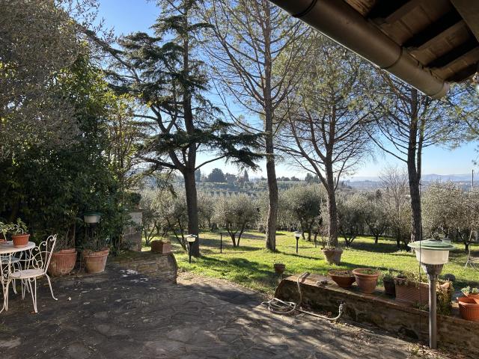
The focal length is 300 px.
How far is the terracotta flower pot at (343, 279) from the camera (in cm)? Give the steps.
Edge pixels: (329, 275), (355, 278)
Physical span ≈ 36.7 cm
Span in the image = √((355 - 329)² + (278 - 275)²) = 26 px
Depth = focal length × physical span / span in the image = 300 × 36.7 / 26 = 423.5 cm
